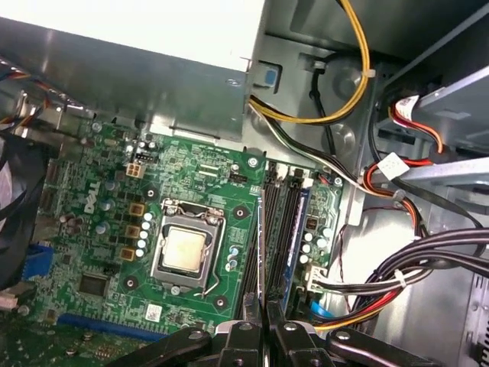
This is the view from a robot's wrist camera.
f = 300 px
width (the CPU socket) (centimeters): 5.0
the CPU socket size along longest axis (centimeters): 7.2
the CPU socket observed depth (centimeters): 24.3
